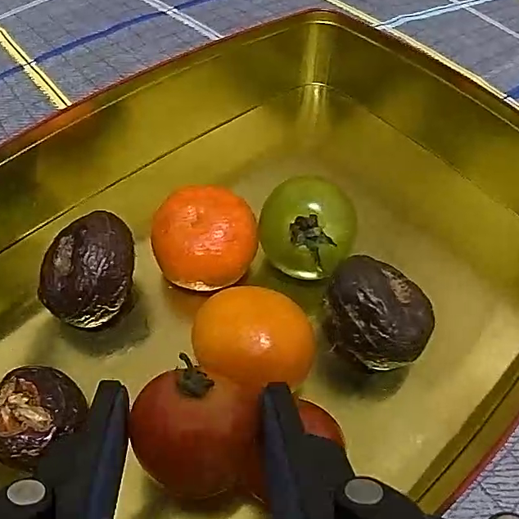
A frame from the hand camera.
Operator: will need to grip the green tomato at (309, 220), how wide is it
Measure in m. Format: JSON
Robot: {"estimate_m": 0.034}
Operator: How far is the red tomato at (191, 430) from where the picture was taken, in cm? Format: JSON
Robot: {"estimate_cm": 9.9}
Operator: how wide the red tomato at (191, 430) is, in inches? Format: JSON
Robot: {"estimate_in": 1.1}
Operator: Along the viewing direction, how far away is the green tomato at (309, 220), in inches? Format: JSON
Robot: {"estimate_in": 6.3}
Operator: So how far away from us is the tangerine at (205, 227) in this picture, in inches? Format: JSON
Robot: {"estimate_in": 6.6}
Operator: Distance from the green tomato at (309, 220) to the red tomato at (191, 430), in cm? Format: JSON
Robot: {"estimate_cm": 8.8}
